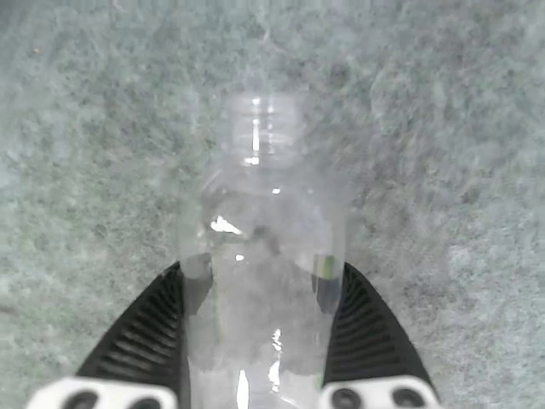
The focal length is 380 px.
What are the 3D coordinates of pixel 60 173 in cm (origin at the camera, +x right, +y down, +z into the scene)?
(-6.4, -0.9, 11.3)

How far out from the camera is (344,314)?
102 millimetres

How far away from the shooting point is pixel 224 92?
0.362 feet

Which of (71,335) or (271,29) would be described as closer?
(271,29)

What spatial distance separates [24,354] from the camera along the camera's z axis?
12.9 cm

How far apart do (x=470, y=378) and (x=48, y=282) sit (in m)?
0.155

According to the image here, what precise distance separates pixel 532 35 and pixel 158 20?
108mm

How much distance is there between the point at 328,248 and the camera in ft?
0.395

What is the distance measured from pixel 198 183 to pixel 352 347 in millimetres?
62

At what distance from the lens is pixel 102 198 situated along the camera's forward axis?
0.380 feet

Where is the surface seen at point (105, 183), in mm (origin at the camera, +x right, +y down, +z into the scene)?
(-52, -6, 115)

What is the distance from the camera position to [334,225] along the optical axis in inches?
4.74

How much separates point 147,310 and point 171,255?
0.026 meters

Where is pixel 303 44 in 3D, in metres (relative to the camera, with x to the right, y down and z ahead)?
(0.007, -0.045, 0.109)

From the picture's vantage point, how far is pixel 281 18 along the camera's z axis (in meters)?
0.106

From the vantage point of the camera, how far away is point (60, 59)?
10.4 cm

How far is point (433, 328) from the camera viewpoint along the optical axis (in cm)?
14.0

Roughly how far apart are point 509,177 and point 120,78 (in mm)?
123

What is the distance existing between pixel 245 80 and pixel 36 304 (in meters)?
0.097
